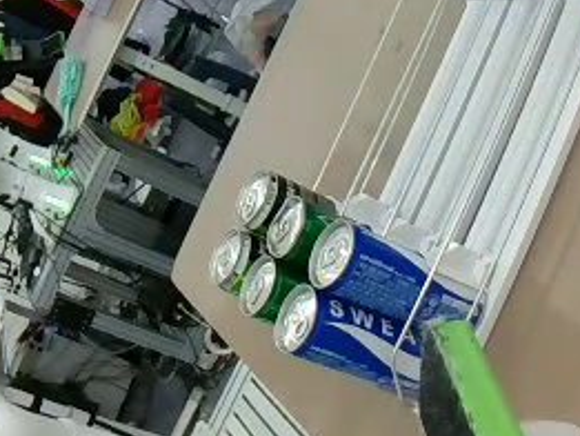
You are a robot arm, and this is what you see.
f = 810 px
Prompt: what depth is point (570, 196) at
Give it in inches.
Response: 23.1 inches

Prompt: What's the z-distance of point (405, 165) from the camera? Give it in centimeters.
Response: 78.1 centimeters

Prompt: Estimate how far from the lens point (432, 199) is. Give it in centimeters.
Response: 72.5 centimeters

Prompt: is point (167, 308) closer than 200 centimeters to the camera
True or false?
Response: false

